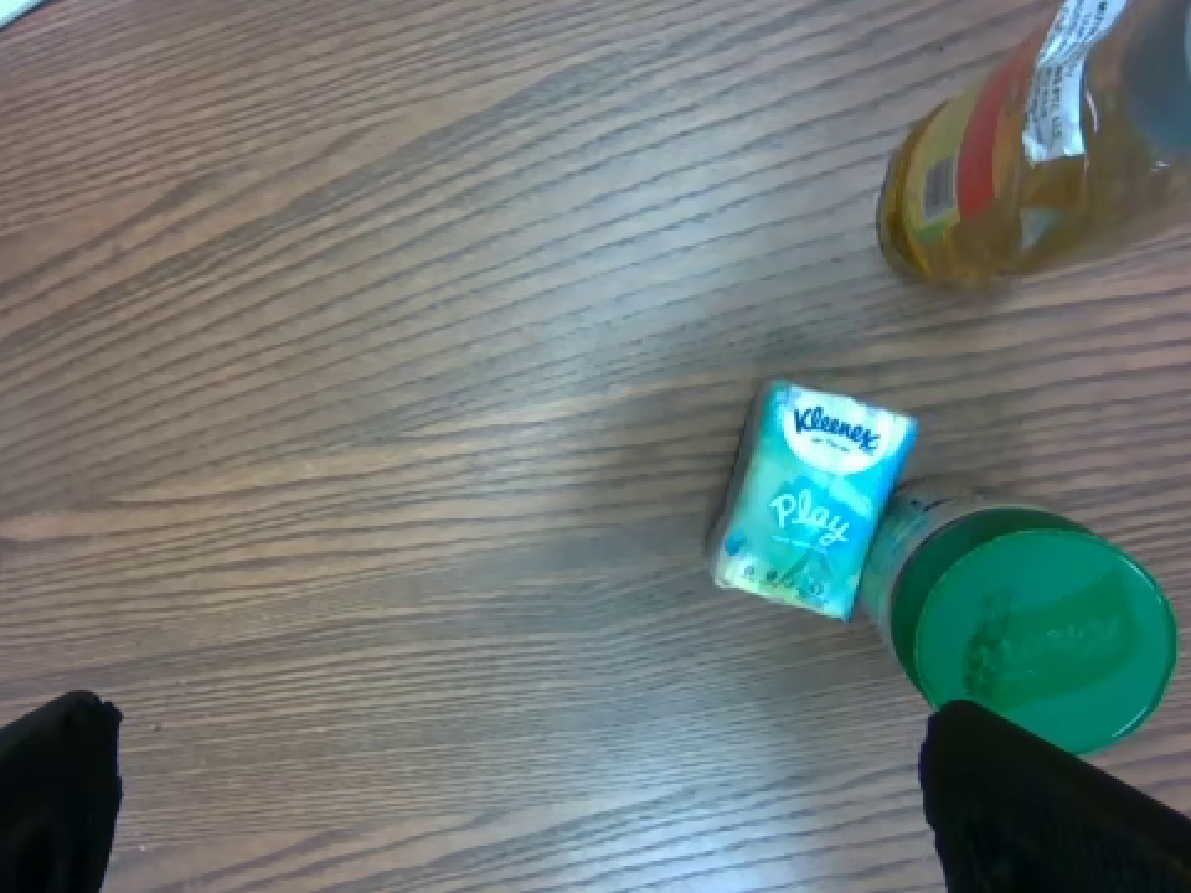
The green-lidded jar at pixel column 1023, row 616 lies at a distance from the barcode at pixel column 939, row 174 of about 0.123 m.
